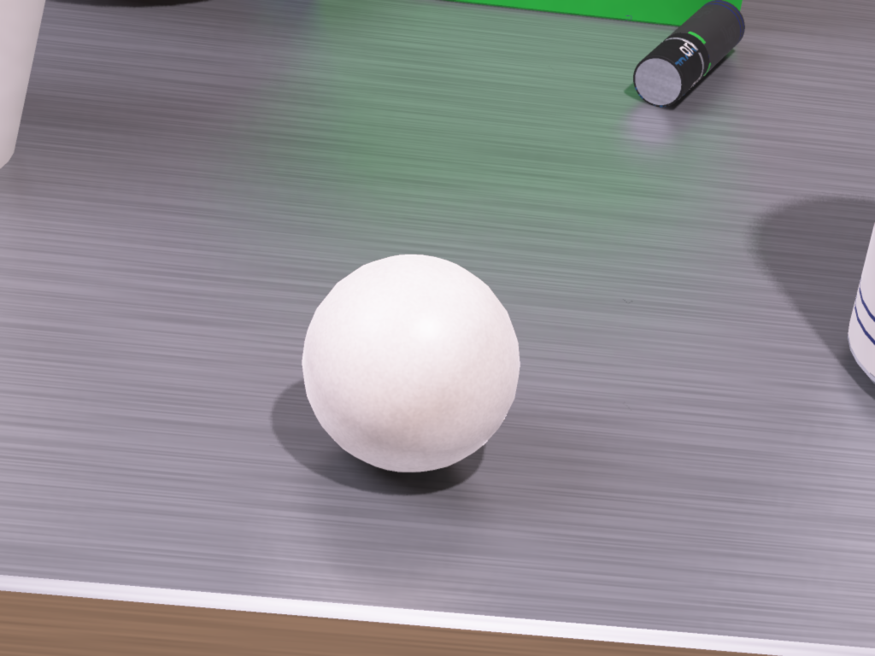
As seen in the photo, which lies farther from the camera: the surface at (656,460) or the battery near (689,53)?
The battery near (689,53) is the more distant one.

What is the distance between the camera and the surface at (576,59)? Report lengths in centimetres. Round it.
Estimated at 73cm.

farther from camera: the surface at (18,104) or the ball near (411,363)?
The surface at (18,104) sits farther back.

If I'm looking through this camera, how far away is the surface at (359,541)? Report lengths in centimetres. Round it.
Depth: 51cm.

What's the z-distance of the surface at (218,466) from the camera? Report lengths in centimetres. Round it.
That's 53cm.

